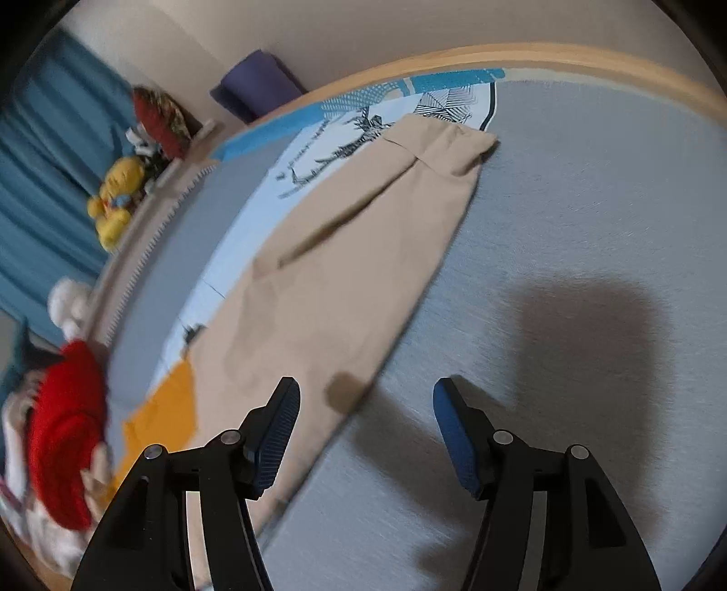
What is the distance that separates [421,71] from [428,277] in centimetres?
23.6

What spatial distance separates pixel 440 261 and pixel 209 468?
0.144 metres

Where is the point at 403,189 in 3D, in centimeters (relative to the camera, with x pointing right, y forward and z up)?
(2.7, 17.9, 8.1)

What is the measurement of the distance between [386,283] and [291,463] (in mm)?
116

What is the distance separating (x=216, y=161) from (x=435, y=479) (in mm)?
962

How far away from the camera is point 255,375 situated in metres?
0.176

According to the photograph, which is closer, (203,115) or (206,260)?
(206,260)

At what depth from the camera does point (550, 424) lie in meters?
0.089

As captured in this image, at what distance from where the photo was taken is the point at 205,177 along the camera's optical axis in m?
0.744

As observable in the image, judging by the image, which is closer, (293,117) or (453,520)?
(453,520)

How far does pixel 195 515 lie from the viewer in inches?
5.86

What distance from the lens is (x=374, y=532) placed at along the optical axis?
105 mm

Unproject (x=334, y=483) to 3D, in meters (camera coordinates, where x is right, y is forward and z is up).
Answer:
(-0.016, 0.128, -0.094)

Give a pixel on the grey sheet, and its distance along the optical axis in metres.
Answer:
[591,227], 0.112 metres

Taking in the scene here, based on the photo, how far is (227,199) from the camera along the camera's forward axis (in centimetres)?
43.6

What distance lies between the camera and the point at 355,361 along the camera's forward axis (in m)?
0.146

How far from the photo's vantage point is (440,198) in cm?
16.2

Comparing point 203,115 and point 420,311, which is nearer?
point 420,311
